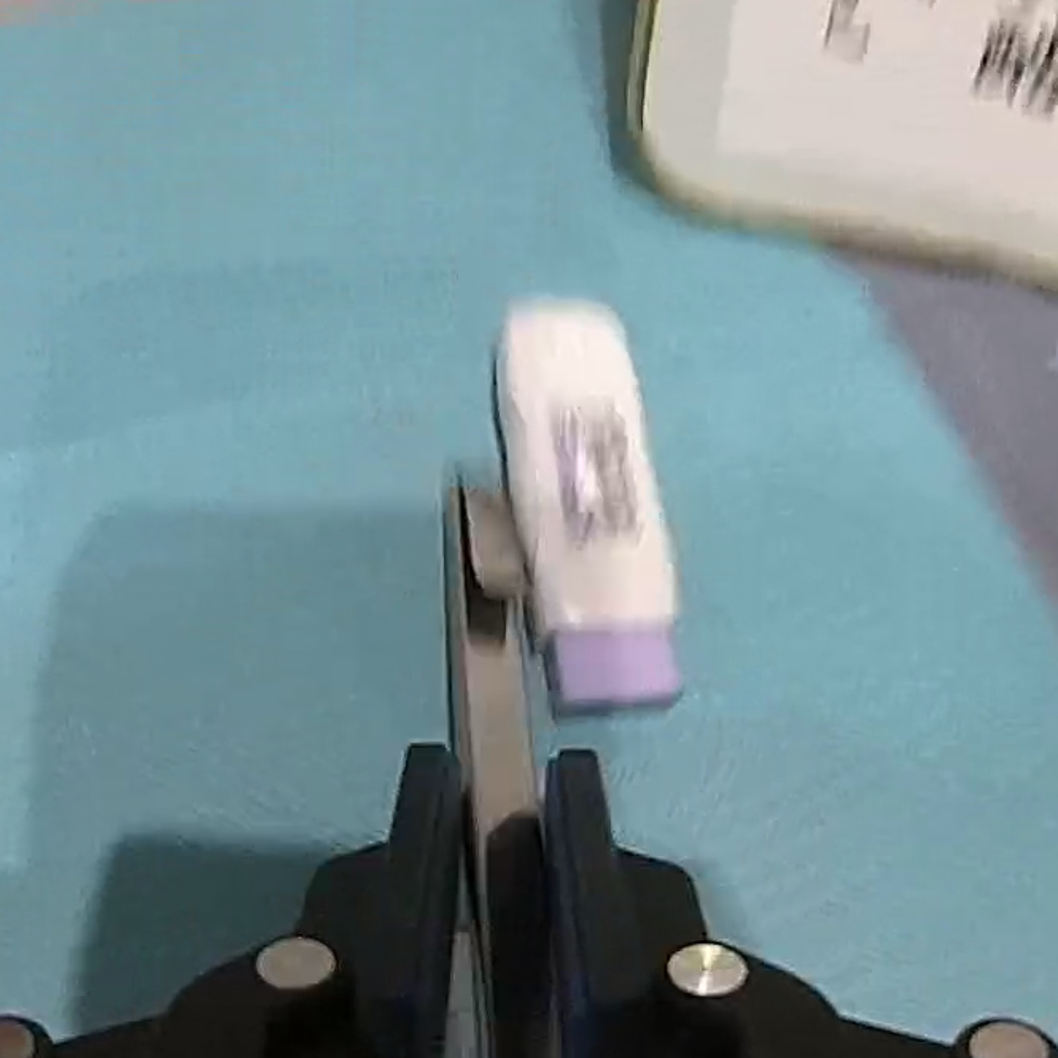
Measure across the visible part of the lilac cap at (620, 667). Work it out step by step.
Real size ≈ 2.1 cm
Edge pixels: (547, 673), (676, 664)
Apparent size = √((676 - 547)² + (673 - 664)²) = 129 px
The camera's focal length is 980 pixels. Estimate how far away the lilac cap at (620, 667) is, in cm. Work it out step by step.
Distance from the camera = focal length · real size / apparent size = 980 · 2.1 / 129 = 16.0 cm
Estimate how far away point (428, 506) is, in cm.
17.7
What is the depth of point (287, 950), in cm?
7.9
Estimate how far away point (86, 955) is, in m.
0.127
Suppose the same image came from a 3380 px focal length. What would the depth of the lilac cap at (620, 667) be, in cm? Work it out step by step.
Distance from the camera = focal length · real size / apparent size = 3380 · 2.1 / 129 = 55.0 cm
